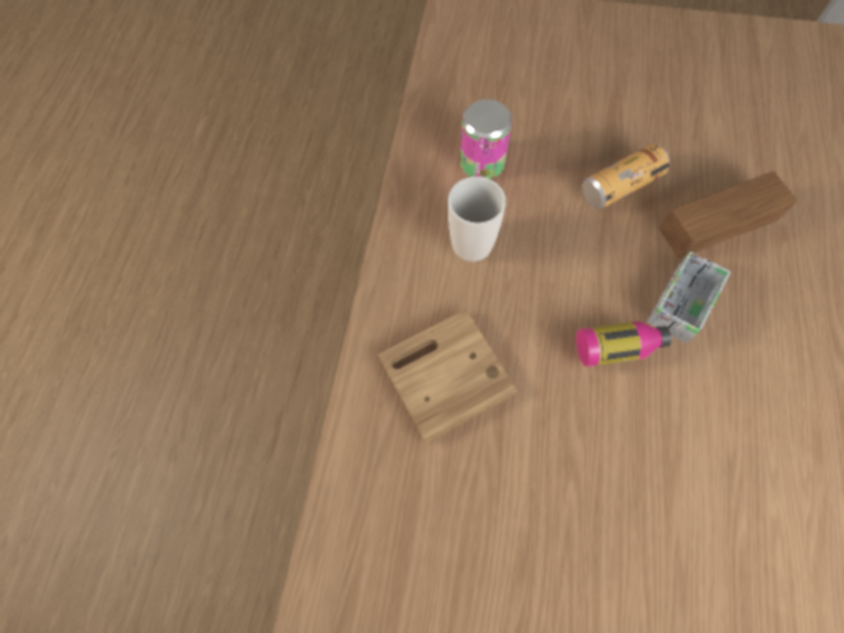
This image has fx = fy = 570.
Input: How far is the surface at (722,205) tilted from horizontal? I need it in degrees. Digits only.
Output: 0
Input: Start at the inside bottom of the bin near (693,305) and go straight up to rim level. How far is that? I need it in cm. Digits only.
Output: 4
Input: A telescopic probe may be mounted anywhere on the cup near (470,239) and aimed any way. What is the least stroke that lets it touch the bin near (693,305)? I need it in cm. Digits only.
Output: 25
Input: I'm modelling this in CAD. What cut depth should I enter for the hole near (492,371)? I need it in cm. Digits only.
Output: 1
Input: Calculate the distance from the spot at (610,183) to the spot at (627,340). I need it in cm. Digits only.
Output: 26
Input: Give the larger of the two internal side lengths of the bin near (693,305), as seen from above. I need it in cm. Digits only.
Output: 11
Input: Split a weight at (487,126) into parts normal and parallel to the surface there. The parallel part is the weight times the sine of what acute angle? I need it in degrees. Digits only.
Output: 2
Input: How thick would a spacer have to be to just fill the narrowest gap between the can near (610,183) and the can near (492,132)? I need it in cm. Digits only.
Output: 13
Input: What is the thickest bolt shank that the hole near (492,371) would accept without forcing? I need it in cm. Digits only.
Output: 2
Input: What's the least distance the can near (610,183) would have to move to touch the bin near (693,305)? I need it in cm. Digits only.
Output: 14
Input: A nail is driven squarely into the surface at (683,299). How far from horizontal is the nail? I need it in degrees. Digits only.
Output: 90
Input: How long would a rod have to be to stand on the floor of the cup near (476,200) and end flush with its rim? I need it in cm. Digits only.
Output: 11
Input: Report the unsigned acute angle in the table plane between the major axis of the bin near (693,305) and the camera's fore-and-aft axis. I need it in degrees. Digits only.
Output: 38
